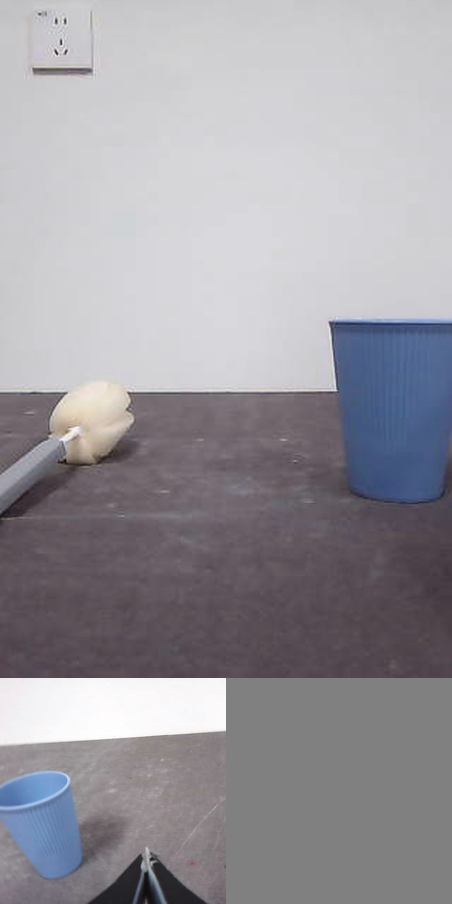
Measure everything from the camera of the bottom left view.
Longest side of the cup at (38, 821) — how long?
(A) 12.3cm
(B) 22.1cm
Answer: (A)
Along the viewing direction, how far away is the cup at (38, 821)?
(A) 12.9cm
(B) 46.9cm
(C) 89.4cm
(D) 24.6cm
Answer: (D)
